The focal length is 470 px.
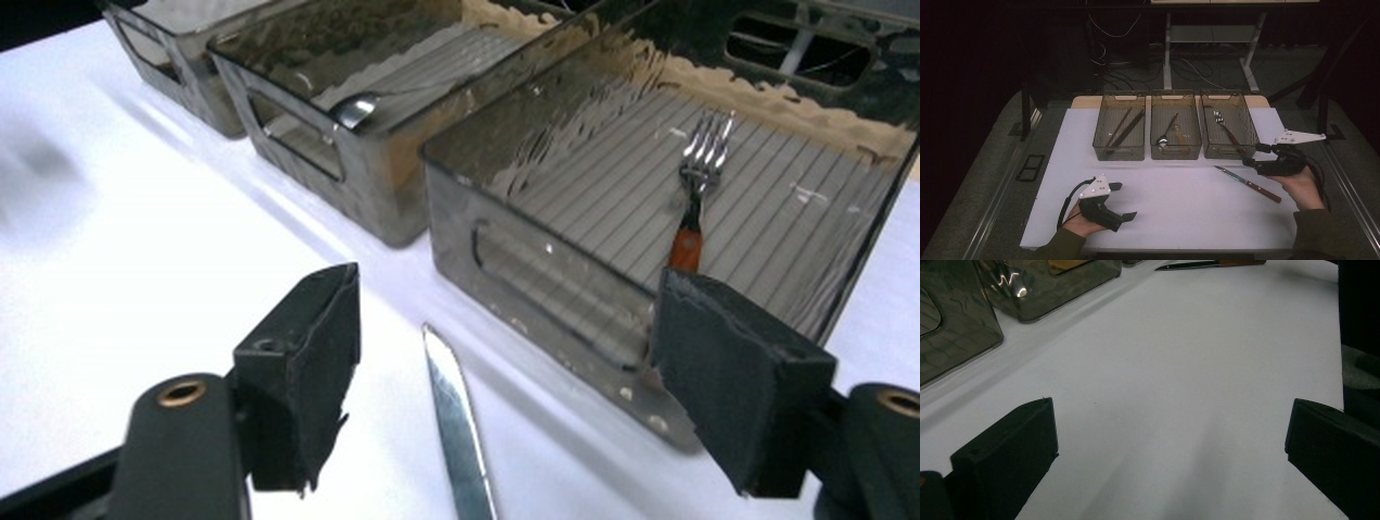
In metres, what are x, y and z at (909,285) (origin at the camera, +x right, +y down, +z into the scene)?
(0.224, 0.013, 0.233)

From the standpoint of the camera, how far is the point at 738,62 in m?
0.32

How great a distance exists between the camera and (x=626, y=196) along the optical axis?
11.14 inches

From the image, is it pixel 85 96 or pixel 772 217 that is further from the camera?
pixel 85 96

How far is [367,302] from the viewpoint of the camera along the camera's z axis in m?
0.24

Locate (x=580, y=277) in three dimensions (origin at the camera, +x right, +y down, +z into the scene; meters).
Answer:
(0.042, 0.007, 0.164)

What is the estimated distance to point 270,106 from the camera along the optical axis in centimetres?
31.1

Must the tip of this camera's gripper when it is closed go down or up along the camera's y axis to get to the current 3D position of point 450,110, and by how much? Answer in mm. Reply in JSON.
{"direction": "up", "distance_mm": 80}

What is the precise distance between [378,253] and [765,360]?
0.710 feet

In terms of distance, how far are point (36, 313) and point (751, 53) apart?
460 millimetres

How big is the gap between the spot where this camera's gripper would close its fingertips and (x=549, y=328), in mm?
94

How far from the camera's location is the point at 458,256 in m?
0.22

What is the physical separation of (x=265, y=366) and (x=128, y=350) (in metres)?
0.22

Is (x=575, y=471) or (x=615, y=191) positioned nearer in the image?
(x=575, y=471)

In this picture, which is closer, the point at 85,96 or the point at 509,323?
the point at 509,323

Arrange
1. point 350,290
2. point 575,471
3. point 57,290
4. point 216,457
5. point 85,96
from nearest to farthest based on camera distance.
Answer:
1. point 216,457
2. point 350,290
3. point 575,471
4. point 57,290
5. point 85,96

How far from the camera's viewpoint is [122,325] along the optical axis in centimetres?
24.2

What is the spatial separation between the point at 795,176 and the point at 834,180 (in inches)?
0.86

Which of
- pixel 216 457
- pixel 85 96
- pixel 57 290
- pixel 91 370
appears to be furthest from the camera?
pixel 85 96

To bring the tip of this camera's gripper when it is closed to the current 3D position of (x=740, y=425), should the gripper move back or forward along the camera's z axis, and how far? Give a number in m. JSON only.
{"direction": "back", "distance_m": 0.041}

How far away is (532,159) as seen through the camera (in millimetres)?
277

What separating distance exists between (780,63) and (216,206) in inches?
14.81

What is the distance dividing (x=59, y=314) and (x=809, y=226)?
41.2 centimetres

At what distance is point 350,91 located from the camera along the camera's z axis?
1.226ft

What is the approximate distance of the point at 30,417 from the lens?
0.698ft

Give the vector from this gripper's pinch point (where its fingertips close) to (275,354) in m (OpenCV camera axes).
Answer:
(-0.034, 0.007, -0.047)

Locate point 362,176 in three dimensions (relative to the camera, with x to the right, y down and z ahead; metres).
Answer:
(-0.047, -0.041, 0.233)
